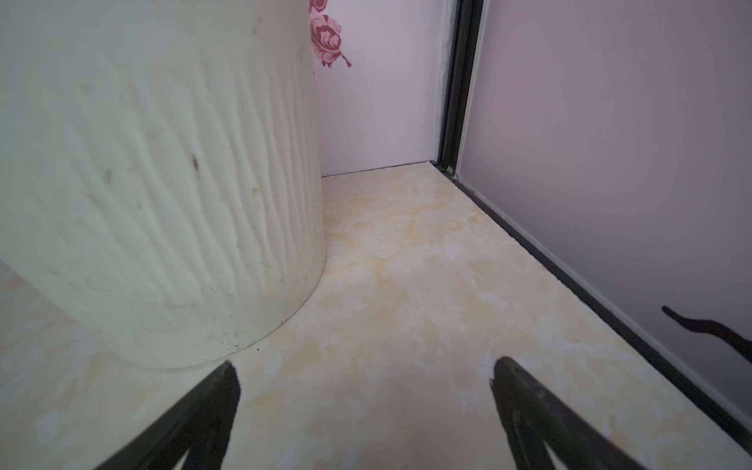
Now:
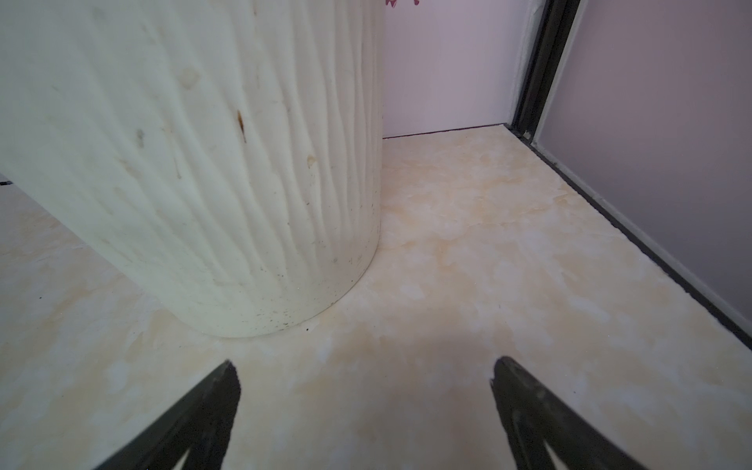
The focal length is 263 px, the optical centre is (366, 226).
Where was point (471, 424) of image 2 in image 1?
[404, 404]
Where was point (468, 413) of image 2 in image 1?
[402, 395]
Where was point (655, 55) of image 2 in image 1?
[522, 110]
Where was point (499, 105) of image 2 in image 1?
[424, 146]
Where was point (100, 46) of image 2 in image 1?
[83, 109]
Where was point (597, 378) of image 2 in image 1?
[498, 350]
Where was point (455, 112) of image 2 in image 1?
[390, 152]
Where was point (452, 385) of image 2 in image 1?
[389, 376]
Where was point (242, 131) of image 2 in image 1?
[196, 169]
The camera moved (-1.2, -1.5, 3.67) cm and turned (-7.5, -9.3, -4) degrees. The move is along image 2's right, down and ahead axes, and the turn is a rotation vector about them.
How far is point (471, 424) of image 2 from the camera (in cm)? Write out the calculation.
Match in image 1: (404, 404)
Lens distortion: small, but non-square pixels can throw off triangulation
Depth ≈ 15.6 cm
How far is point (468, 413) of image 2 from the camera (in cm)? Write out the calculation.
Match in image 1: (402, 395)
Lens distortion: small, but non-square pixels can throw off triangulation
Depth ≈ 16.0 cm
